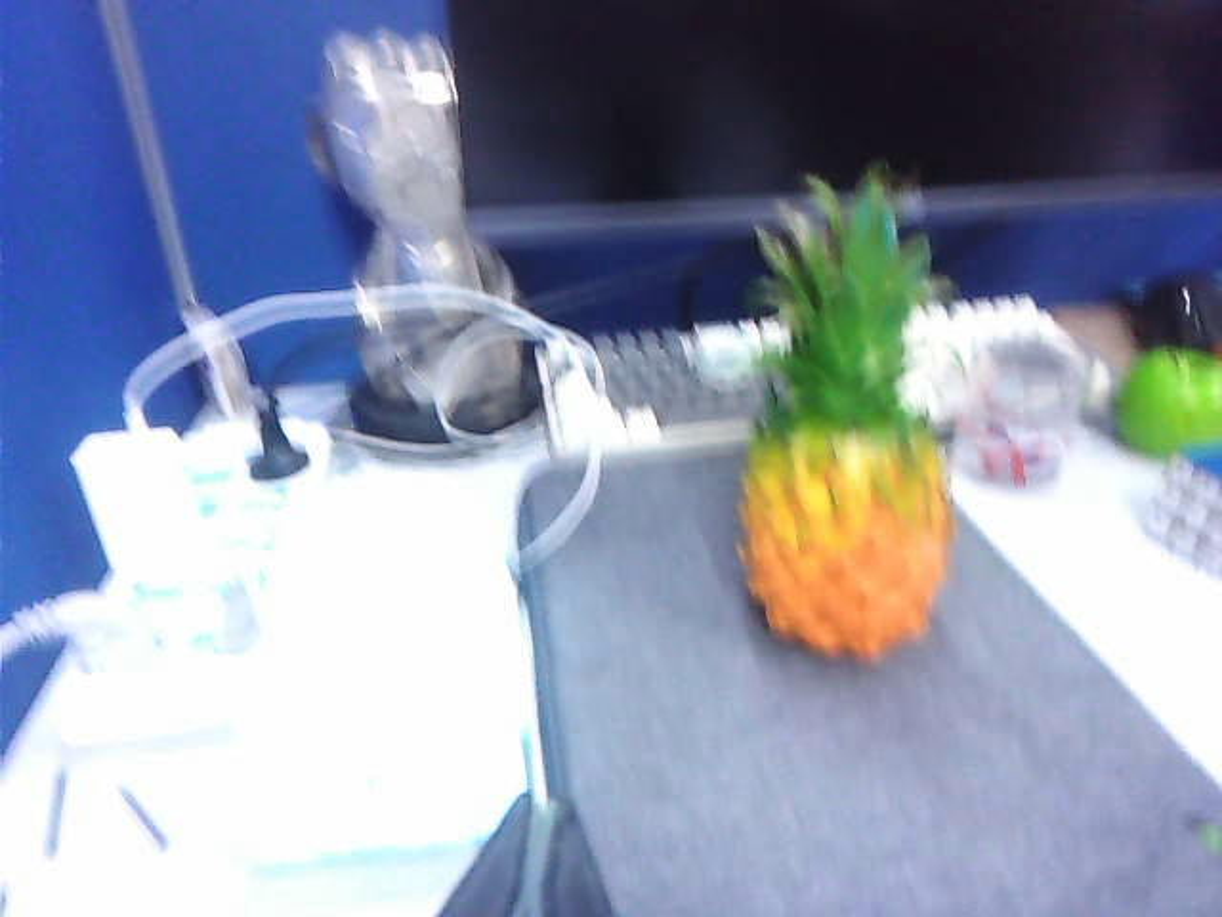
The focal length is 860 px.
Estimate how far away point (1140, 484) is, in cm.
62.2
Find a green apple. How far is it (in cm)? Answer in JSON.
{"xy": [1169, 409], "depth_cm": 62.2}
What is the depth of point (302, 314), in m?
0.743
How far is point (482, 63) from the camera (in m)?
0.515
